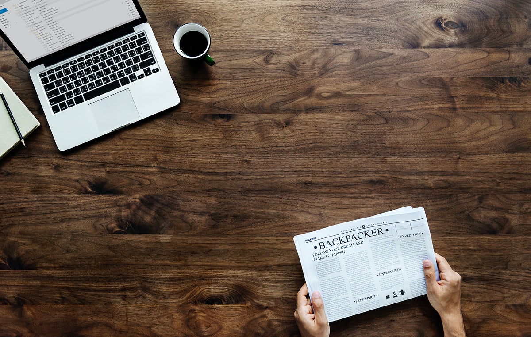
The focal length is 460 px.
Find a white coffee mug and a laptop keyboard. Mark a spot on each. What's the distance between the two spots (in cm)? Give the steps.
White coffee mug: at (193, 42), depth ≈ 108.9 cm
Laptop keyboard: at (98, 72), depth ≈ 108.7 cm
Offset across the image ≈ 23.6 cm
Depth offset = 108.9 − 108.7 = 0.2 cm
Straight-line distance = √(offset across the image² + depth offset²) = √(23.6² + 0.2²) = 23.6 cm
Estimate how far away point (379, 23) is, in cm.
112.4
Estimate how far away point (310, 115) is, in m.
1.115
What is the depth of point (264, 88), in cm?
112.1
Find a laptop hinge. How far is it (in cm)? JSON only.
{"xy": [88, 46], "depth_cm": 108.2}
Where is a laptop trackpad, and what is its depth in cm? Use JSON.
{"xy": [114, 111], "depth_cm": 109.1}
